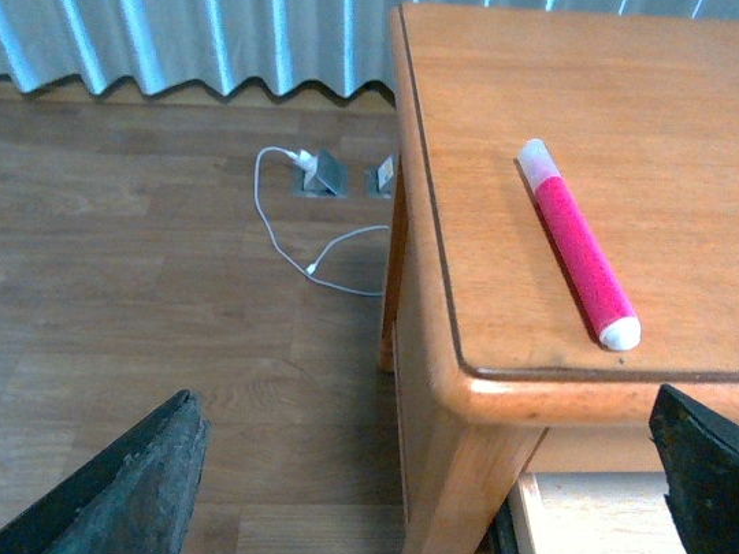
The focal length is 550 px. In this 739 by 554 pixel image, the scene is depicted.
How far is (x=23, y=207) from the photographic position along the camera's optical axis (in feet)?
3.62

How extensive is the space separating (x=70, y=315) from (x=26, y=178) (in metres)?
0.45

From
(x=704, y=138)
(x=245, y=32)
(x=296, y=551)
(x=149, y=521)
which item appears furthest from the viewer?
(x=245, y=32)

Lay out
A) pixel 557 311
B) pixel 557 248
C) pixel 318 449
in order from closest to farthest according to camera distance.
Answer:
1. pixel 557 311
2. pixel 557 248
3. pixel 318 449

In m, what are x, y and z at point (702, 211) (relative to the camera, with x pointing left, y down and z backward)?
(-0.182, -0.036, -0.298)

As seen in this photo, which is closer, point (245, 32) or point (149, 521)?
point (149, 521)

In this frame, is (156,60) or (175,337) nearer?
(175,337)

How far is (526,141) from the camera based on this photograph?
343 millimetres

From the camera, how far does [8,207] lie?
3.614 ft

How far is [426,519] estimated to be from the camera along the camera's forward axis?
0.33m

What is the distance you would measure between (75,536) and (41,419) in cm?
83.7

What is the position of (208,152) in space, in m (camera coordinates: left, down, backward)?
(0.375, -0.289, -1.287)

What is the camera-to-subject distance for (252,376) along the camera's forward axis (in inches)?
32.79

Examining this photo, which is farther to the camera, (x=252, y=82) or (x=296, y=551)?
(x=252, y=82)

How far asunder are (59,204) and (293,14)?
69.2cm

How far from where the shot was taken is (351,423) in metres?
0.78

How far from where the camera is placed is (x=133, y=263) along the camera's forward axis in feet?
3.29

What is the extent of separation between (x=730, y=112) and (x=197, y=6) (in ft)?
4.05

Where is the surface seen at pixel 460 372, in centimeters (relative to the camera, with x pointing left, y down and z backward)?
(-3.5, 3.7, -21.0)

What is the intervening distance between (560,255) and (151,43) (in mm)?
1384

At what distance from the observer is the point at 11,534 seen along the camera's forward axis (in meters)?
0.06

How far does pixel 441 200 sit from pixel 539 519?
18.4 cm

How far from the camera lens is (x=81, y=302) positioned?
0.93m
